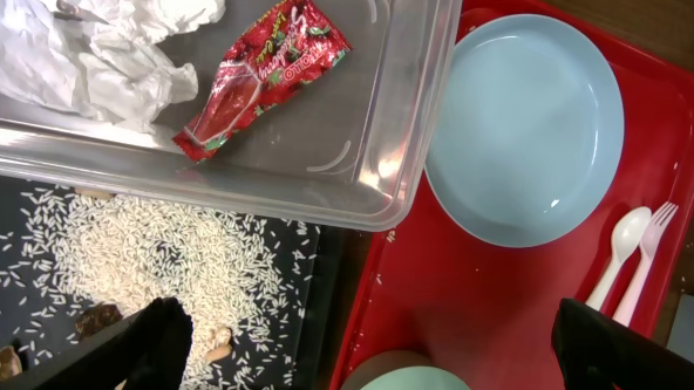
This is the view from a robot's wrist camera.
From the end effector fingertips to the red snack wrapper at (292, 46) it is 21.8 centimeters.
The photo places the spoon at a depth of 35.3 centimeters.
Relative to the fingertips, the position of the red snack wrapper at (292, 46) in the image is higher.
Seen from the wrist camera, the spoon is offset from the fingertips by 23.9 centimeters to the right.
